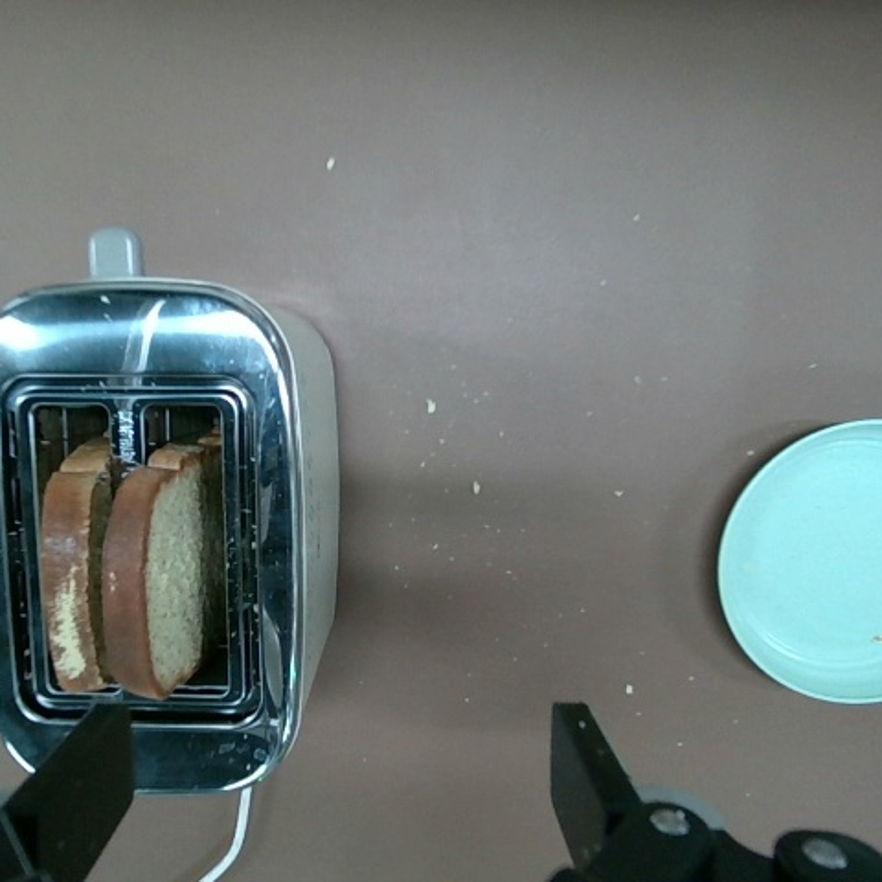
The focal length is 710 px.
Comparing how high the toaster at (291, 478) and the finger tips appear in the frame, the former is higher.
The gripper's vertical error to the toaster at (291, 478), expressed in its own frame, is 3.4 centimetres up.
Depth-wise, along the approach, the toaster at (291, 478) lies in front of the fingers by 16.5 centimetres.
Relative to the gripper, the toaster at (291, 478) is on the left.
